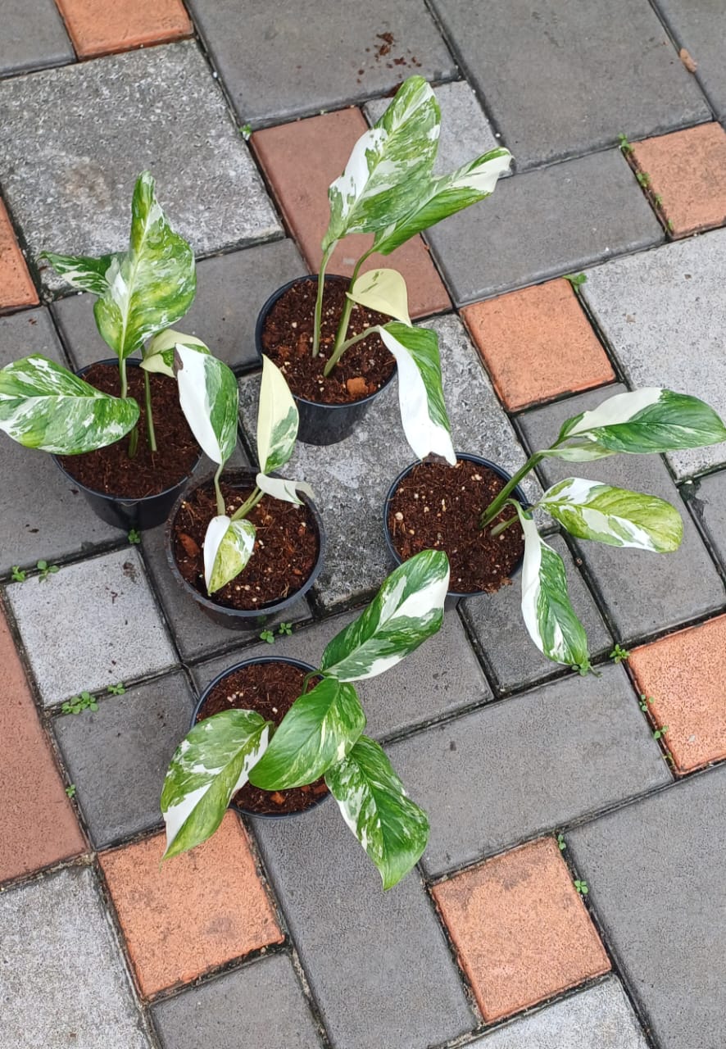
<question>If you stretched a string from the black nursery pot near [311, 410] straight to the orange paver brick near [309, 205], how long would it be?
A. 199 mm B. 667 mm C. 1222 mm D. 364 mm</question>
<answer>A. 199 mm</answer>
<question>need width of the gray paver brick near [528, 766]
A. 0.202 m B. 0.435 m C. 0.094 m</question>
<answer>C. 0.094 m</answer>
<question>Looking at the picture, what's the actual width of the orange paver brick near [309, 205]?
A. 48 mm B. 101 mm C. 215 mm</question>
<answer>B. 101 mm</answer>
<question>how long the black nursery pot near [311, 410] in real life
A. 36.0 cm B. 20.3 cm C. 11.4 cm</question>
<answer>C. 11.4 cm</answer>
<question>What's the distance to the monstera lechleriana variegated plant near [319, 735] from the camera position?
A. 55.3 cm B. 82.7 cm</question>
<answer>B. 82.7 cm</answer>
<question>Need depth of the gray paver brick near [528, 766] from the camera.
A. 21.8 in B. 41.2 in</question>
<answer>B. 41.2 in</answer>
